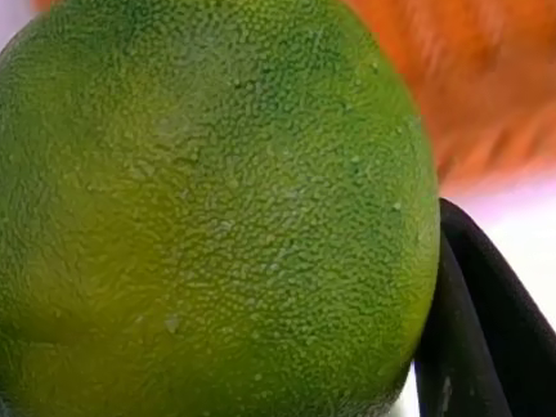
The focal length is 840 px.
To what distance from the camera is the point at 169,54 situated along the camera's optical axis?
0.090 m

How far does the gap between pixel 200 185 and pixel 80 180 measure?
13 mm

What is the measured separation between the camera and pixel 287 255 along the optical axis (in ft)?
0.290

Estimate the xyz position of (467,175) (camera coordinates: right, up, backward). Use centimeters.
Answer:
(4.7, 0.8, -23.0)

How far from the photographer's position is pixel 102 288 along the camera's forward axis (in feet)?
0.283

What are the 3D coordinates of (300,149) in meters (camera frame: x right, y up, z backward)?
(0.002, 0.006, -0.090)

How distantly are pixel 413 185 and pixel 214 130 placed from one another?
0.026 metres

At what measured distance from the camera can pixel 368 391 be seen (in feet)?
0.324

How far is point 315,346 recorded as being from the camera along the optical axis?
0.298 ft

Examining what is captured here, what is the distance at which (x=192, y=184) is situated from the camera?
86 millimetres

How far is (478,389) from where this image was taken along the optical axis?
0.313ft

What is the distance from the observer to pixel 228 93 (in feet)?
0.293

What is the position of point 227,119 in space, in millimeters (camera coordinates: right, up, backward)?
(-6, 9, -88)

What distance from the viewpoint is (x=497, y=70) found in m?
0.306
